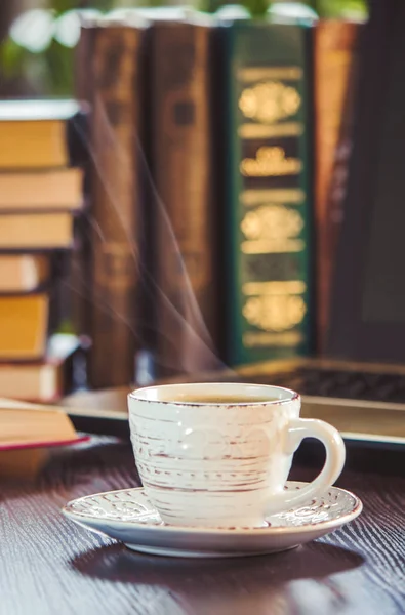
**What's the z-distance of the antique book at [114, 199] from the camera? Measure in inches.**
Depth: 45.6 inches.

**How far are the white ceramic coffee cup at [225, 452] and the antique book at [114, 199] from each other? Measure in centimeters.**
Somewhere around 50.5 centimeters.

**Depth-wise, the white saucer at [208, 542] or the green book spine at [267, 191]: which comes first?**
That would be the white saucer.

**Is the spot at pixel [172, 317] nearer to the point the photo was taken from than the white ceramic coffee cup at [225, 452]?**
no

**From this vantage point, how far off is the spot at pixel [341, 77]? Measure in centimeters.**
It's 115.5 centimeters away.

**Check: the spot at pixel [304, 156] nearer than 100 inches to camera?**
yes

